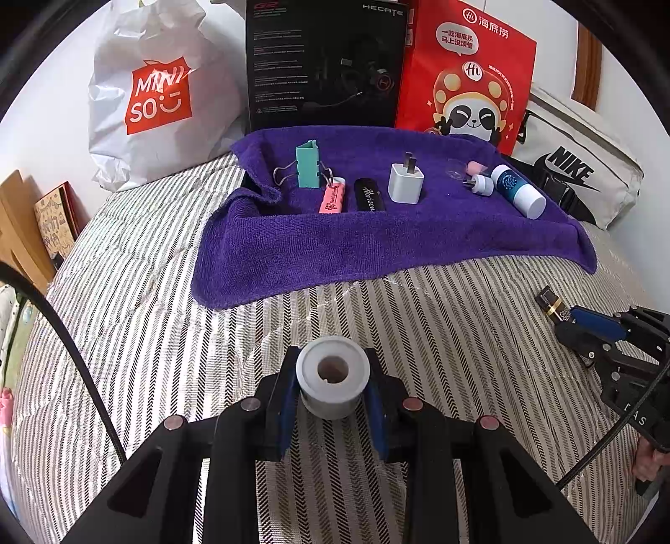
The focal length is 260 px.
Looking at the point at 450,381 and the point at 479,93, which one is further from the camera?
the point at 479,93

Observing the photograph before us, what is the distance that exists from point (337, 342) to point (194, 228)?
0.553 ft

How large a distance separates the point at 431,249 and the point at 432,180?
0.460ft

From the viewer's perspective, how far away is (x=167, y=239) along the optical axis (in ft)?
0.613

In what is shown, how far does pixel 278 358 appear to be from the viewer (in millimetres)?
127

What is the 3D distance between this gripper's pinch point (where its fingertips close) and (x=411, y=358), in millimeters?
43

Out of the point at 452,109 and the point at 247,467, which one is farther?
the point at 452,109

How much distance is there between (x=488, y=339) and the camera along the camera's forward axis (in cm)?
13.6

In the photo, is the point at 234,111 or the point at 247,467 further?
the point at 234,111

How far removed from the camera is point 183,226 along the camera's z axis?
19.7cm

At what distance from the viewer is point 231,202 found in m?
0.150

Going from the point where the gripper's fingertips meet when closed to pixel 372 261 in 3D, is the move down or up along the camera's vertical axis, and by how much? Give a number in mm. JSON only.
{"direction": "up", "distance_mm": 53}

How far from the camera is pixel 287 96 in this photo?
0.872 feet

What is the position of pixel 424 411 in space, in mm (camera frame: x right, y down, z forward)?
(30, 39, 73)

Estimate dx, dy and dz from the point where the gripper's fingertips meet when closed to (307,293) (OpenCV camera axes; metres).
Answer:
(-0.014, -0.033, 0.023)

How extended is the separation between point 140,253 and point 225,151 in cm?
20.2

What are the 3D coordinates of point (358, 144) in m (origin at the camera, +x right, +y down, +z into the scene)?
(0.034, -0.181, 0.280)

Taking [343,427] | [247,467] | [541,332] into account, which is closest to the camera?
[247,467]

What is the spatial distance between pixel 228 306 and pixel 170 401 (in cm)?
6.6

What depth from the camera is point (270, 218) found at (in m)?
0.139

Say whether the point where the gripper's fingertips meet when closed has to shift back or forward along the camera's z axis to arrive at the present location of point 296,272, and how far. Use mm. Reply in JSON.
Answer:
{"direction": "forward", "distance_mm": 21}

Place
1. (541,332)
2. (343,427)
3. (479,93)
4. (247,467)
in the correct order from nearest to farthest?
(247,467) < (343,427) < (541,332) < (479,93)

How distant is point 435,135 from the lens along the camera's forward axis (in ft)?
0.940

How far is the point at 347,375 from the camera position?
0.095 meters

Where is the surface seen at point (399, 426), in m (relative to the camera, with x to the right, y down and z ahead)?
(0.021, 0.043, 0.071)

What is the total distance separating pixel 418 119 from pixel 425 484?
1.290 feet

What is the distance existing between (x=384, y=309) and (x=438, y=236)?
0.060 meters
